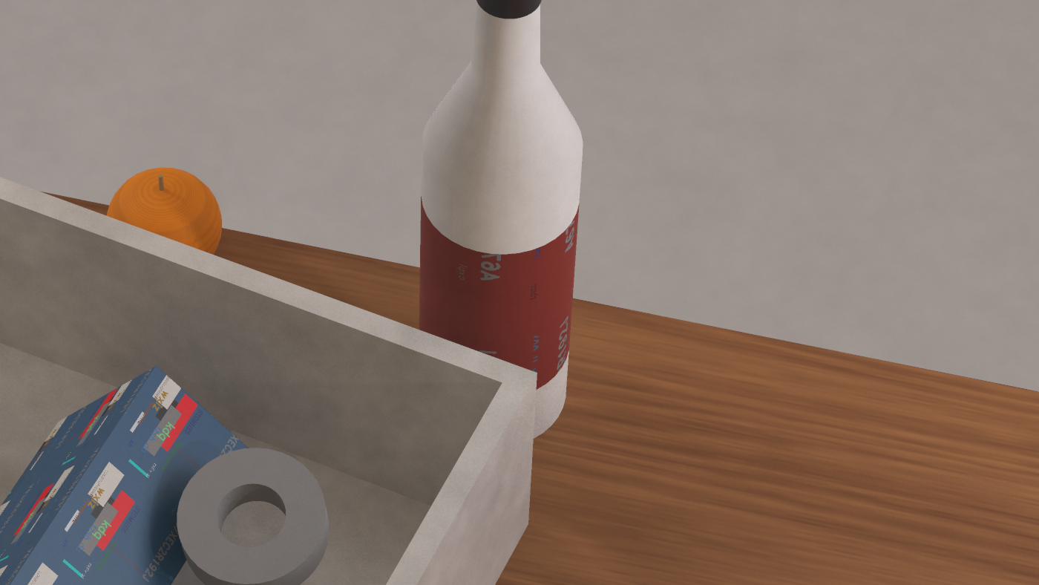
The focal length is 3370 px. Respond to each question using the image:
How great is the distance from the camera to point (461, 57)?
125.34 inches

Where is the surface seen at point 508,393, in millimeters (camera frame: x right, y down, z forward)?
(-5, 47, 1577)

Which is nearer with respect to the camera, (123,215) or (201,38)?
(123,215)

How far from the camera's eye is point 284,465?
1559 mm

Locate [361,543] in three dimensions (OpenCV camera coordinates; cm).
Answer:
(-7.8, 12.4, 166.3)

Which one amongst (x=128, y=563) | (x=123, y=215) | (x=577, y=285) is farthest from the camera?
(x=577, y=285)

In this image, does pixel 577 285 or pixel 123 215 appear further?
pixel 577 285

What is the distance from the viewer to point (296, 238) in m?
3.031

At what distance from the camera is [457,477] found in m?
1.545

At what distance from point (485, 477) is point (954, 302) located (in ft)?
4.937

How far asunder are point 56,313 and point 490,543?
258 mm

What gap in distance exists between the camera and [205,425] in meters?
1.592

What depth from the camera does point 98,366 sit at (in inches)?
67.52

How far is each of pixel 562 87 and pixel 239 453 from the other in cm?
163.1

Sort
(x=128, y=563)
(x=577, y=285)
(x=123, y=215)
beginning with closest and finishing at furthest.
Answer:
(x=128, y=563)
(x=123, y=215)
(x=577, y=285)

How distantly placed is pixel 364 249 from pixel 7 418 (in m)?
1.329

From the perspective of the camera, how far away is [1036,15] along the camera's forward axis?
324.5cm

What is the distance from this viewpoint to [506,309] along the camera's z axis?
5.331ft

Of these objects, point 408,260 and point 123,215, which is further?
point 408,260

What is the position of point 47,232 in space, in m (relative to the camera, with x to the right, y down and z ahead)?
(-0.231, -0.029, 1.650)

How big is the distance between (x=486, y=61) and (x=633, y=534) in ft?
0.910

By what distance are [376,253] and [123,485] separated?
1.475 meters

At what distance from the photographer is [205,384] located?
1686mm
